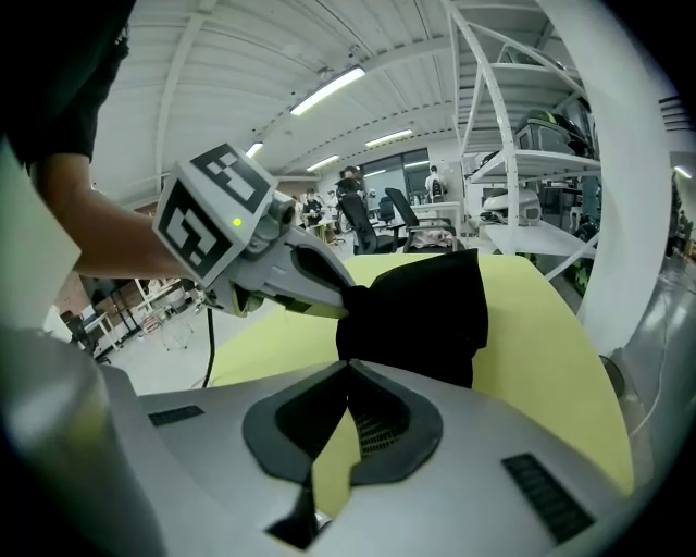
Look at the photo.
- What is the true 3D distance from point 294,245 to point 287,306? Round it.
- About 2 in.
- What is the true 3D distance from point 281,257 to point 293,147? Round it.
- About 192 in.
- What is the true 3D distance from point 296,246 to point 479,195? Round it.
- About 206 in.
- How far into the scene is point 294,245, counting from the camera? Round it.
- About 6 in.
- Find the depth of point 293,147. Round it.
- About 133 in.
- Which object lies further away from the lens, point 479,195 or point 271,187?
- Point 479,195.
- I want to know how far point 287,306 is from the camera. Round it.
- About 6 in.
